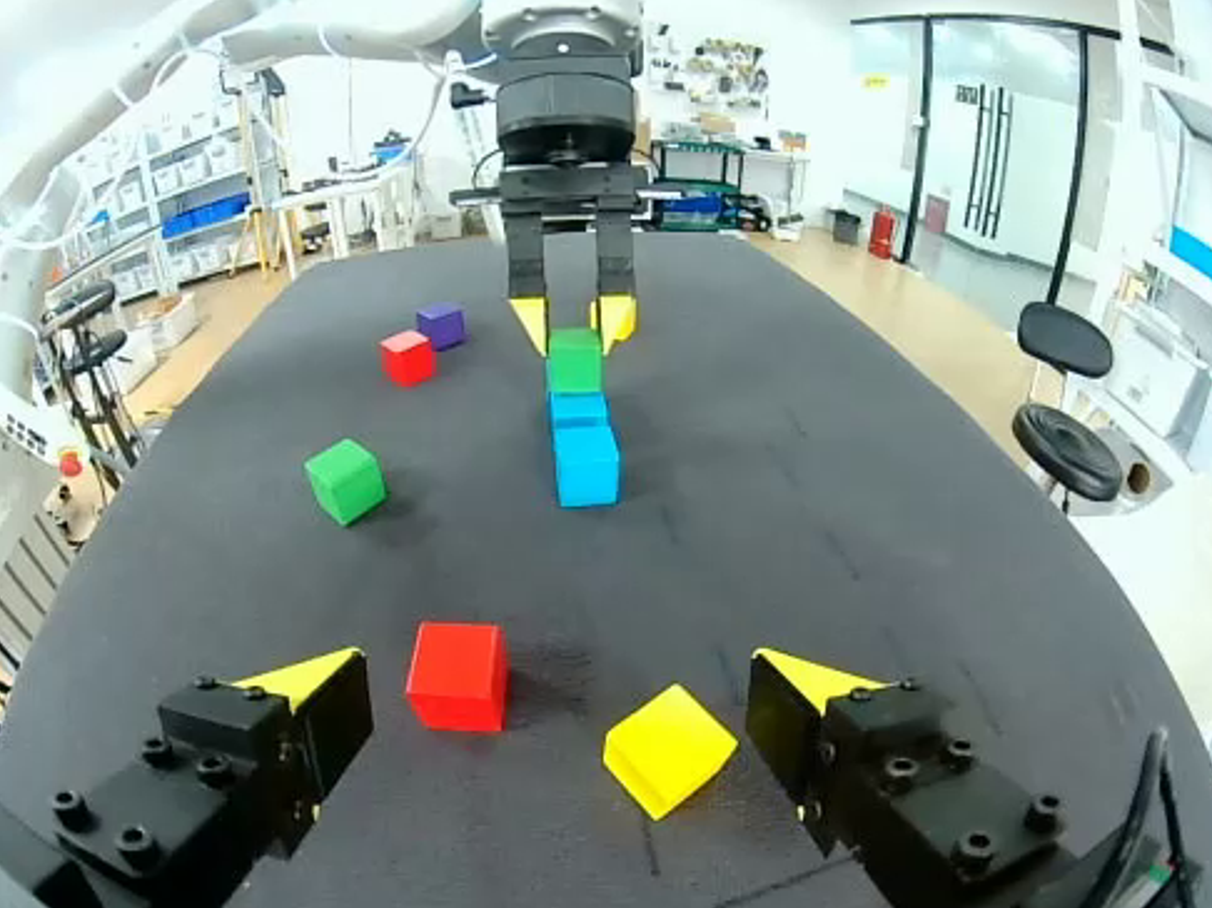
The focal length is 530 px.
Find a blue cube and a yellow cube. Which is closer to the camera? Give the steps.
Blue cube: at (587, 447), depth ≈ 26.6 cm
Yellow cube: at (669, 747), depth ≈ 14.4 cm
Compare the depths: 14.4 < 26.6
Closer to the camera: yellow cube
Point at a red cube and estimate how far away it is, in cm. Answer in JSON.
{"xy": [457, 659], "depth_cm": 17.0}
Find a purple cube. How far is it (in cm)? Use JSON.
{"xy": [442, 323], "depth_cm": 41.5}
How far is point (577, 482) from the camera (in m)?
0.266
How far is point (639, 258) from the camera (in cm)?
63.6
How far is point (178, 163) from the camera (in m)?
2.896
